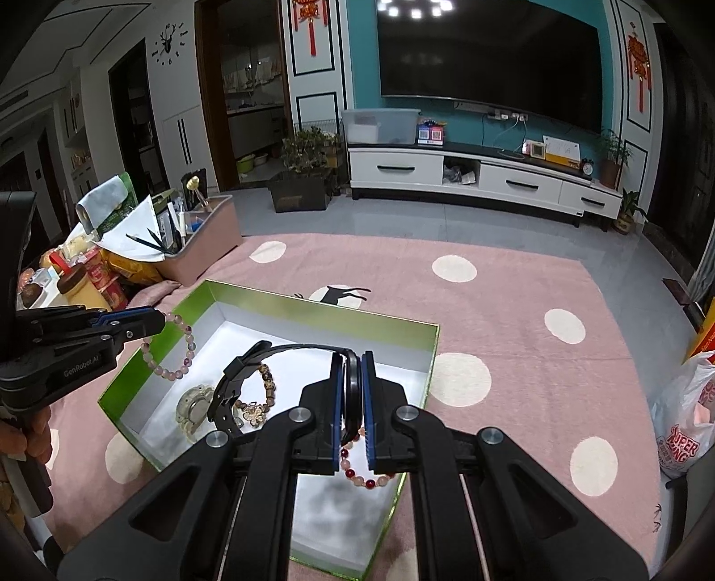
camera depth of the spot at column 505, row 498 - 3.9 cm
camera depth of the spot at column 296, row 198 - 173.5 cm
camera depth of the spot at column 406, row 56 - 131.4 cm
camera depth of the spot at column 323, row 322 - 27.4 cm
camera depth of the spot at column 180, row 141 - 211.8 cm
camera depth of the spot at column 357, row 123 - 150.5 cm
